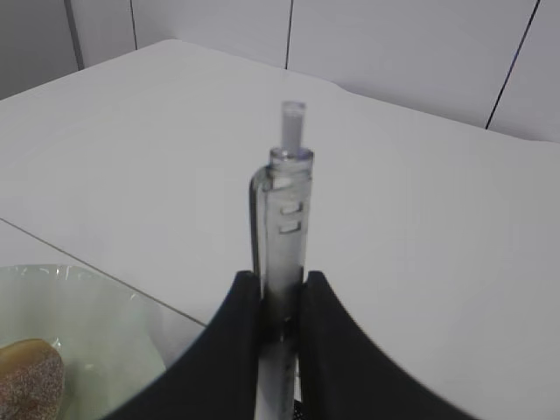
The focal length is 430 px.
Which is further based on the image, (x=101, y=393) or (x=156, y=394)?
(x=101, y=393)

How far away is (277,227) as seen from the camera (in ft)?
0.332

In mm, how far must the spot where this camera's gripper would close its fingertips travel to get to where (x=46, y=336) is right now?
309

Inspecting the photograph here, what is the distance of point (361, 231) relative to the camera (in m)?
0.501

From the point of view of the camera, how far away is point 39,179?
53.5 centimetres

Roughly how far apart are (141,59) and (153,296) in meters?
0.628

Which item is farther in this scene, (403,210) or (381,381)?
(403,210)

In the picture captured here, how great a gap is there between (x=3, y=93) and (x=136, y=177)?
2.354ft

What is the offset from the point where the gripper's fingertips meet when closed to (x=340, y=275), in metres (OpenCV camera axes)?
(0.062, 0.059, 0.322)

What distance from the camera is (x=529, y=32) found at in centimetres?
66.2

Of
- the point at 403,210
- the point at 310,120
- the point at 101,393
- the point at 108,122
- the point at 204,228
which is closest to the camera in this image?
the point at 101,393

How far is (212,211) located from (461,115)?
0.511 m

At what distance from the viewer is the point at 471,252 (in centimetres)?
48.6

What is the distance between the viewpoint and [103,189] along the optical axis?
0.530 meters

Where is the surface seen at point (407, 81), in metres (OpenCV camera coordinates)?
(0.230, -0.205, 0.790)

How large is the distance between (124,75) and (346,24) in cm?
42.2

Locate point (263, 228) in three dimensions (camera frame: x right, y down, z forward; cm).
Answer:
(-0.4, 0.8, 10.1)

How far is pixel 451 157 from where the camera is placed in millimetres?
655

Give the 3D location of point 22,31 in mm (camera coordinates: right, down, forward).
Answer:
(-611, -381, 1018)

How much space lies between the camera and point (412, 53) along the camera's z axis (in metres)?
0.760

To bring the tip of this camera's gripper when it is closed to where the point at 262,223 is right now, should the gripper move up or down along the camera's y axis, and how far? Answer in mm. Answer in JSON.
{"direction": "up", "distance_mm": 18}

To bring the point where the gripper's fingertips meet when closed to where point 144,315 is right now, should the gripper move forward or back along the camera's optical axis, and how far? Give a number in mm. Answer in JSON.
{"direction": "forward", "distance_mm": 206}

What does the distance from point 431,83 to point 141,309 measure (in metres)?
0.646

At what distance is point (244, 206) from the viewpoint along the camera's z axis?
1.714 feet

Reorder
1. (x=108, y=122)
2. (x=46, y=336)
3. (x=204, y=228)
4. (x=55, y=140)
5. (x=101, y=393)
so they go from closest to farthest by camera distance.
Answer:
1. (x=101, y=393)
2. (x=46, y=336)
3. (x=204, y=228)
4. (x=55, y=140)
5. (x=108, y=122)

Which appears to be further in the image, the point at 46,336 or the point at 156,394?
the point at 46,336

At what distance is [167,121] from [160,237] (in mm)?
271
